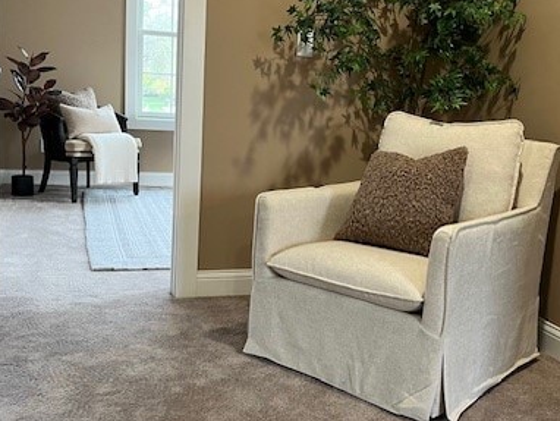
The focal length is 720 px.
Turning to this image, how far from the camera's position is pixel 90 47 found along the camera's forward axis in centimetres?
634

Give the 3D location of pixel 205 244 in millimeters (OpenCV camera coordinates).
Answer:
(-322, 147, 3174)

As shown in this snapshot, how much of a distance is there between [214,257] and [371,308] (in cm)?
117

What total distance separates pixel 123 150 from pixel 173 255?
8.83ft

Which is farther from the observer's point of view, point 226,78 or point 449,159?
point 226,78

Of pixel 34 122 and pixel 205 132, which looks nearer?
pixel 205 132

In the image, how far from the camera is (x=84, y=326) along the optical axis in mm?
2779

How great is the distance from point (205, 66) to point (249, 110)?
0.87ft

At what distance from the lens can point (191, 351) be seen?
8.42 feet

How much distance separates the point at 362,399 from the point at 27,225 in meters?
3.05

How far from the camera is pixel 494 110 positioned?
3064 millimetres

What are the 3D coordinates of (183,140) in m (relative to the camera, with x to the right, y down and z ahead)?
(-0.40, -0.30, 3.04)

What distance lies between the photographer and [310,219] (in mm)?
2561

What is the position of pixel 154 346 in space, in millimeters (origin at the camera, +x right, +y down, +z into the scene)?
(-444, 485, 2599)

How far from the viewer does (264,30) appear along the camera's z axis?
10.0 ft

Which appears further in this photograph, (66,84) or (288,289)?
(66,84)

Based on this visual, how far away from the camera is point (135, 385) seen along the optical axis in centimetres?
227

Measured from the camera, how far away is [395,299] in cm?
208

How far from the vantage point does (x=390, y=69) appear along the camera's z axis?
3.20m

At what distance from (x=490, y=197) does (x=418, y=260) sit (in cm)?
38

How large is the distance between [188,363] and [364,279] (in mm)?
707

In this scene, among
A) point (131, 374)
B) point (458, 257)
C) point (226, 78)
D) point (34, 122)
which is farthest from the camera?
point (34, 122)

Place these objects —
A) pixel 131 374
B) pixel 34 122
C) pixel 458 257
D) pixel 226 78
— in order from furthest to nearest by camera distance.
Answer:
pixel 34 122 > pixel 226 78 > pixel 131 374 > pixel 458 257
